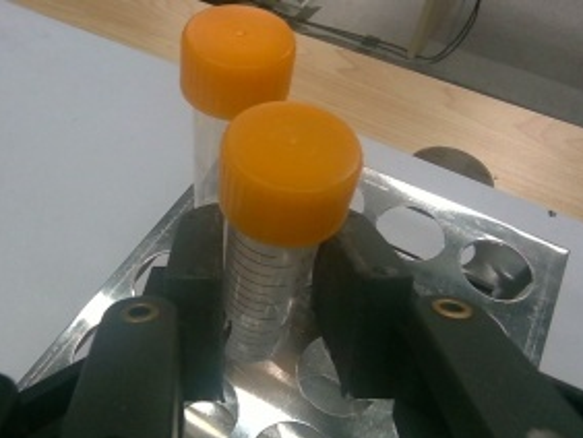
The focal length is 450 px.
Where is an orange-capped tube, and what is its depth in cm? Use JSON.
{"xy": [290, 158], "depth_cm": 5.6}
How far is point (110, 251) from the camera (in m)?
0.208
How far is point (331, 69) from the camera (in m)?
0.314
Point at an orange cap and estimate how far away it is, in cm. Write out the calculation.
Location: (238, 40)
Opposite edges: (180, 61), (292, 61)
Size in pixels = 292 - 180 = 112 px
Actual size ~ 2.0 cm
Distance from the camera = focal length * actual size / size in pixels = 450 * 2.0 / 112 = 8.0 cm
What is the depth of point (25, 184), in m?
0.231
